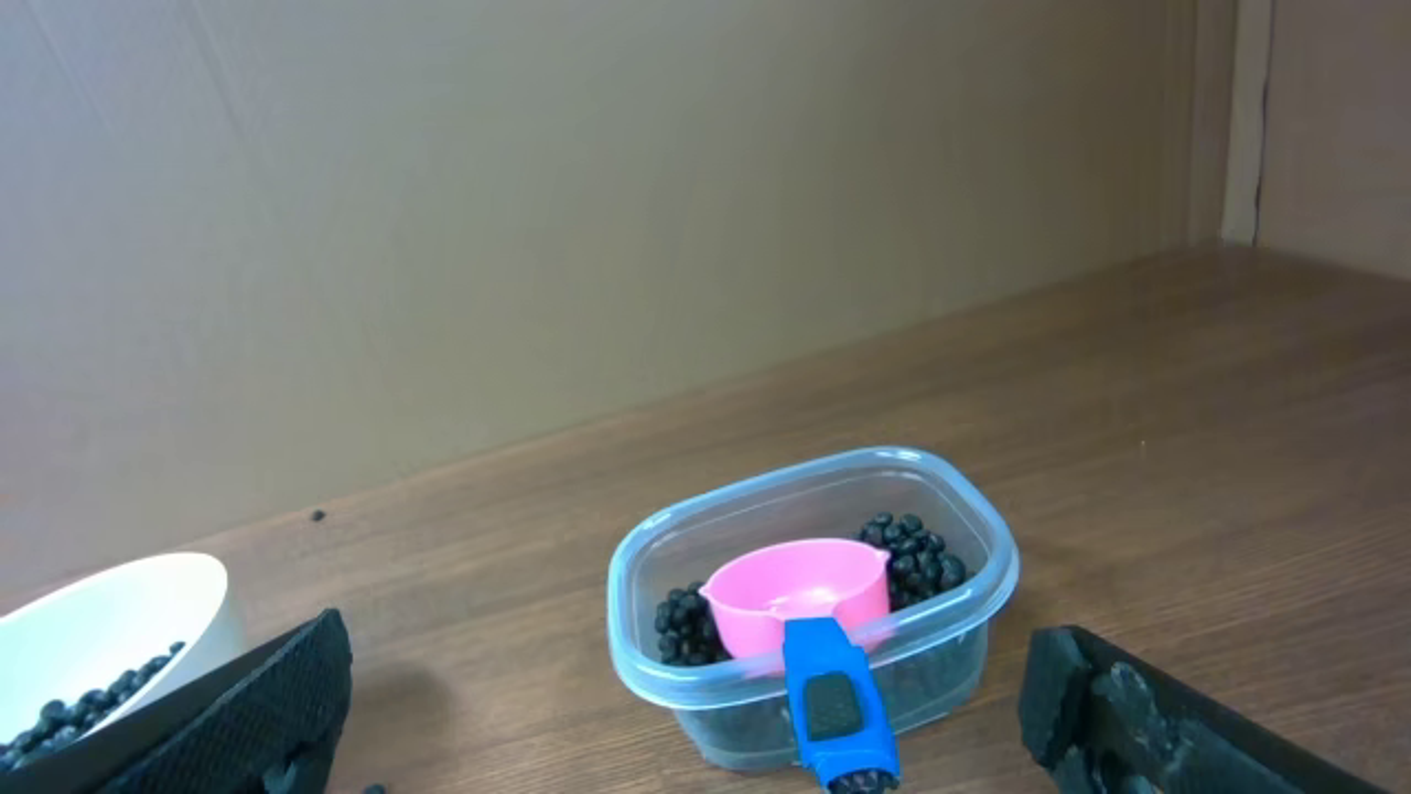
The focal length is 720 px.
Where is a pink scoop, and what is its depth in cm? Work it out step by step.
Location: (816, 576)
Opposite edges: (712, 614), (884, 567)
Size in pixels = √((884 - 712)² + (614 - 567)²) = 178 px
Real size ≈ 7.4 cm
Depth = focal length × real size / size in pixels = 720 × 7.4 / 178 = 29.9 cm
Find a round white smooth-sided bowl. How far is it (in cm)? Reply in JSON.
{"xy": [80, 636], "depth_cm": 36.4}
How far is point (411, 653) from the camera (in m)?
0.414
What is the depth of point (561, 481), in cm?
55.6
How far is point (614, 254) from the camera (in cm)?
58.9
